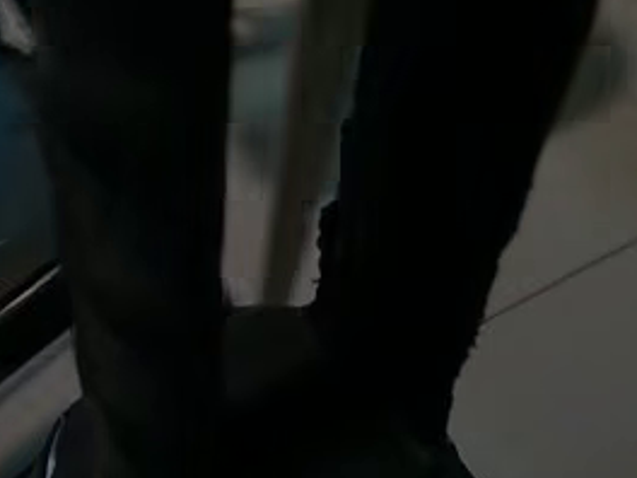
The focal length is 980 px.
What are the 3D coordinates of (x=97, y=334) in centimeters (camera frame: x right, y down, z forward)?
(-1.3, 0.6, 5.8)

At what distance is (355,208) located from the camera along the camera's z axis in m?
0.066

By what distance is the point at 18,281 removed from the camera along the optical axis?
558 millimetres

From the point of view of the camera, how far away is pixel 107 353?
0.058 m

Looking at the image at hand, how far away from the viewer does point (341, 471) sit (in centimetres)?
7.1

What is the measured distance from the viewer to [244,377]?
0.231ft

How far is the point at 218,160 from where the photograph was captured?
5.4 centimetres

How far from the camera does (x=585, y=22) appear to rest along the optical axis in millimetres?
61

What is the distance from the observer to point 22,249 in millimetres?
575

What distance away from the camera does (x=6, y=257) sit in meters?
0.572
